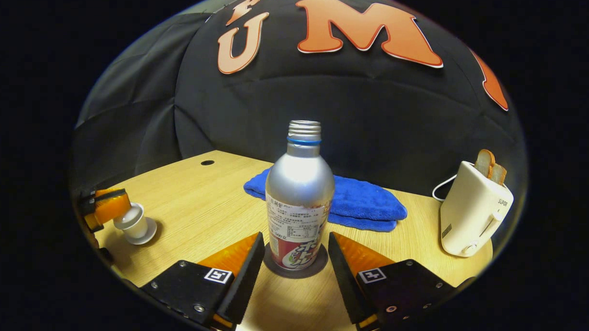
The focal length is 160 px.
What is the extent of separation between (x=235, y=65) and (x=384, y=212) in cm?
60.5

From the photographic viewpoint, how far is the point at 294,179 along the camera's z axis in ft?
0.317

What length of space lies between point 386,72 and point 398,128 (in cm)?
13.6

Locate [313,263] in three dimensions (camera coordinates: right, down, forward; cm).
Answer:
(2.3, 13.4, 14.9)

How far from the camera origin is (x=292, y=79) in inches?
12.50

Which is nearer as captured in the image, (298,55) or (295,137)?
(295,137)

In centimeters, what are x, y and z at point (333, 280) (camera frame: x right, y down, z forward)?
(4.8, 15.8, 13.2)

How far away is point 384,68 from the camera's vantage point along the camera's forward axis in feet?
0.672

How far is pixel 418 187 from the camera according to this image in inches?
11.15

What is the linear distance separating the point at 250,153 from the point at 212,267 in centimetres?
44.6

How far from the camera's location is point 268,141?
17.23 inches

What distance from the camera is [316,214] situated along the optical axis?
102 mm

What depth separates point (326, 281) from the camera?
0.432 feet

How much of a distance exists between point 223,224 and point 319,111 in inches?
12.78

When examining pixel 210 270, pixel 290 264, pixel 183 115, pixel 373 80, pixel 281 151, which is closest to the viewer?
pixel 210 270

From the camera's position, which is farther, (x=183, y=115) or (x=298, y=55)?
(x=183, y=115)

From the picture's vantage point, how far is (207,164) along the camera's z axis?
0.456m

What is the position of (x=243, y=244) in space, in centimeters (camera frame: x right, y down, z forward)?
(-4.5, 7.9, 11.5)

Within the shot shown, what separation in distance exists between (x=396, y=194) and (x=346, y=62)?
360 millimetres

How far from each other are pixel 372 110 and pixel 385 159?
0.125m

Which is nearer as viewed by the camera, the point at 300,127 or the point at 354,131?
the point at 300,127

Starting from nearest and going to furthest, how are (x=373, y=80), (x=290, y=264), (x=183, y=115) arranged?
(x=290, y=264), (x=373, y=80), (x=183, y=115)

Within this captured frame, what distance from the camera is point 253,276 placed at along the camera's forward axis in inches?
3.46
